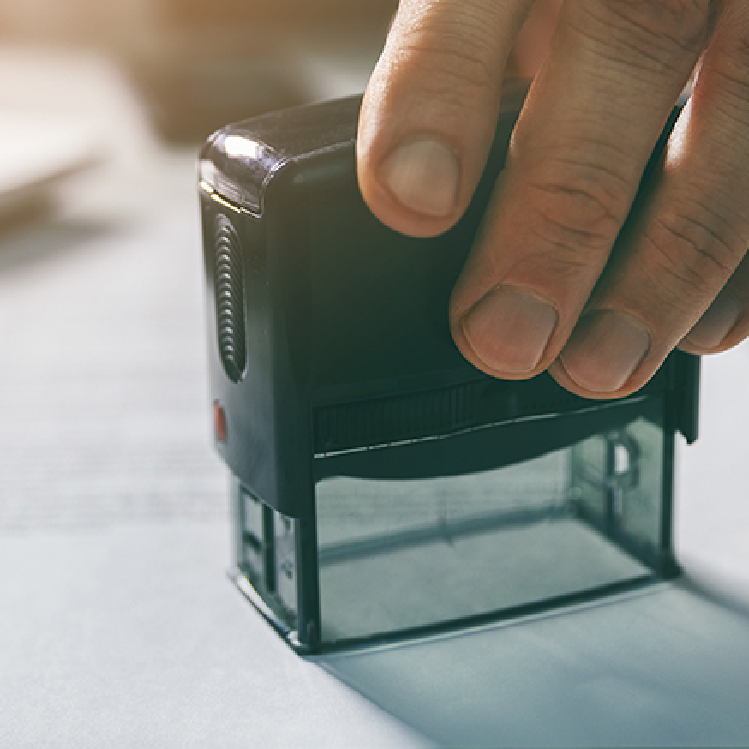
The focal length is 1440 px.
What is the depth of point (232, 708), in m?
0.19
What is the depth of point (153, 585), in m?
0.22
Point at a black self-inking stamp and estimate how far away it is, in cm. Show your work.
Pixel: (401, 417)
Endpoints: (201, 155), (561, 602)
Apparent size = sqrt((561 - 201)^2 + (602 - 155)^2) = 574 px
Actual size ≈ 8.1 cm
Depth = focal length * actual size / apparent size = 1440 * 8.1 / 574 = 20.3 cm
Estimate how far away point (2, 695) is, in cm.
19.5
